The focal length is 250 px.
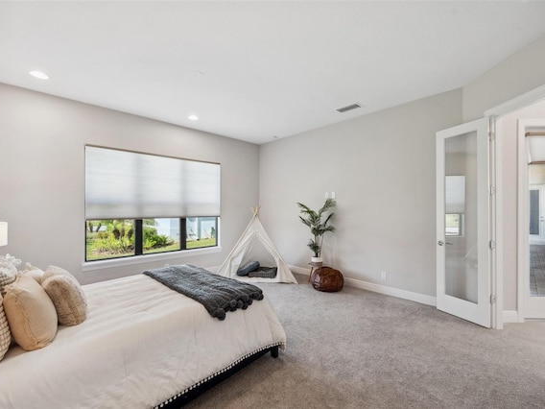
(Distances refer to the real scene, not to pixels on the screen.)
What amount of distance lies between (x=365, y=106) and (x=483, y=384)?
131 inches

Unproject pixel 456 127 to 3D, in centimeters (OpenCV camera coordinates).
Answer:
(224, -94, 297)

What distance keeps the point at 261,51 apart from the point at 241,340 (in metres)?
2.54

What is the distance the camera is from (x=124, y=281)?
97.0 inches

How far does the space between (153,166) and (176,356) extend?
3.32 m

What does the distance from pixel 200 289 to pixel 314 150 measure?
11.3 feet

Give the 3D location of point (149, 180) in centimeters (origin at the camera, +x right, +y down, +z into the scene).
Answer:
(-204, -41, 412)

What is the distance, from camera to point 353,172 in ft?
13.6

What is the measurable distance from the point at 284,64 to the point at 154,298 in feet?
8.30

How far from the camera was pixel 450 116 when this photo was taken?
10.3 ft

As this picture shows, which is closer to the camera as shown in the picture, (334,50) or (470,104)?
(334,50)

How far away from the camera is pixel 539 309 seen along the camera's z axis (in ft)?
9.43

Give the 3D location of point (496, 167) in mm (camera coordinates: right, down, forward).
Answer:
(2497, -411, 2703)

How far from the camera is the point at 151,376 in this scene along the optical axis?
150 centimetres

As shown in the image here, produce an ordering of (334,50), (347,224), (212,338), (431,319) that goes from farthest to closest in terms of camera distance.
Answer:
1. (347,224)
2. (431,319)
3. (334,50)
4. (212,338)

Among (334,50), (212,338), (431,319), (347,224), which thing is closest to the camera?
(212,338)

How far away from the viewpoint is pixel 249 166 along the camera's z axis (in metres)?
5.57

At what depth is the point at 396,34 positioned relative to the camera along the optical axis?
209cm

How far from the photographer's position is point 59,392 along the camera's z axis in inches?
48.9

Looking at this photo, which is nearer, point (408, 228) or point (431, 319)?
point (431, 319)

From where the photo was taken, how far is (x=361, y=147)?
4046 millimetres

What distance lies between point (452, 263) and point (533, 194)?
133cm

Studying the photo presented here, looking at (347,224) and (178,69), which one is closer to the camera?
(178,69)
